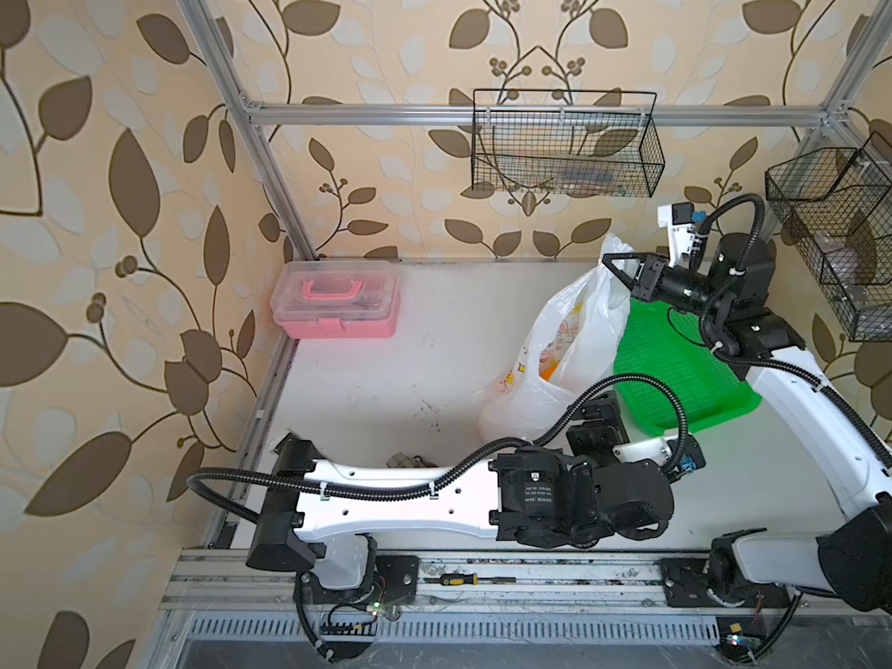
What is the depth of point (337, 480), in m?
0.415
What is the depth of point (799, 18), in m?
0.819
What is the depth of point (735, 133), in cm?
99.3
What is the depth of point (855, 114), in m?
0.893
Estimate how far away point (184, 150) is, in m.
0.793
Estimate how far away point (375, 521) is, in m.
0.397
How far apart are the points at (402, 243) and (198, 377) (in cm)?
58.0
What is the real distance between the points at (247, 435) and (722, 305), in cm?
95.8
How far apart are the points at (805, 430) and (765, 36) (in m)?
0.750
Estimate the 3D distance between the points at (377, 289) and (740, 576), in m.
0.830
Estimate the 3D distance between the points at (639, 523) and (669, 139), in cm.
85.1
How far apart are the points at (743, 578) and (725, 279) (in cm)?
42.2
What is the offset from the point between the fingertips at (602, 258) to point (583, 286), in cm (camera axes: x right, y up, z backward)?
-2.7, -4.2, -1.5
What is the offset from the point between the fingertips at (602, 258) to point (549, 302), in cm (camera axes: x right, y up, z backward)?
-8.1, -6.9, -2.1
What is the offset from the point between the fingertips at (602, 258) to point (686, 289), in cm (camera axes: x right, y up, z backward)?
9.5, -5.1, 8.8
